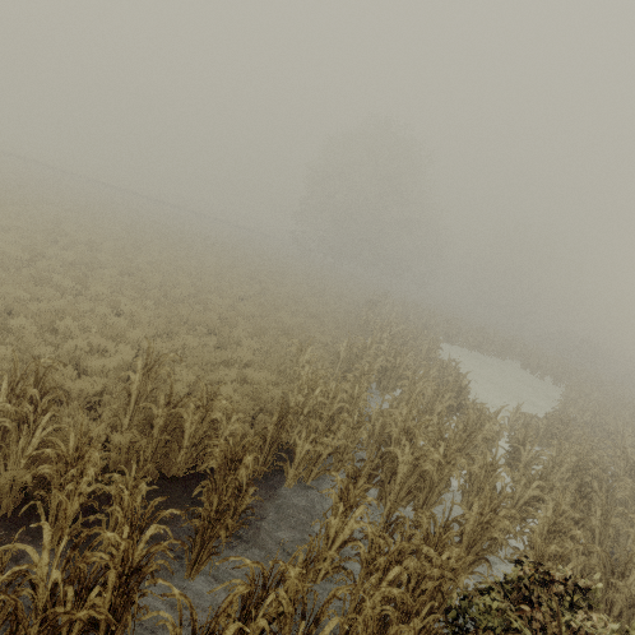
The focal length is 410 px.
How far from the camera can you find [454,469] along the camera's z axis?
27.2 ft

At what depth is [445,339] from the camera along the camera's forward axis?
3147 centimetres

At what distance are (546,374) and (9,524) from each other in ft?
110

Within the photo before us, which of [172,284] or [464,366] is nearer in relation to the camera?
[172,284]

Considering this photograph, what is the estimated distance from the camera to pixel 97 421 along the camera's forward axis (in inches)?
291

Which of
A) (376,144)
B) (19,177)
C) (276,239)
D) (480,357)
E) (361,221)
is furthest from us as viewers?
(276,239)

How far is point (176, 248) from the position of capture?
2516 cm

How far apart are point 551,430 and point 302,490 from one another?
1210cm

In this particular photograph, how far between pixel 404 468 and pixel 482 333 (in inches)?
1153

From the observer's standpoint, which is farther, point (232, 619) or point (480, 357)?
point (480, 357)

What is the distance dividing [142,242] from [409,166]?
95.3 feet

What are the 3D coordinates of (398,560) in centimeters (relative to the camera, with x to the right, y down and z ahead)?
(109, 323, 581)

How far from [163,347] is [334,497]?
627cm

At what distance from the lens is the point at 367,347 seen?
1501 cm

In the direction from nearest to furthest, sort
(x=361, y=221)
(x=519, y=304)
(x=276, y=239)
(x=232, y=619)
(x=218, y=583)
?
(x=232, y=619) → (x=218, y=583) → (x=361, y=221) → (x=276, y=239) → (x=519, y=304)

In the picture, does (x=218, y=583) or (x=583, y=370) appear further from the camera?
(x=583, y=370)

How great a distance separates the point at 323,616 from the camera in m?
4.46
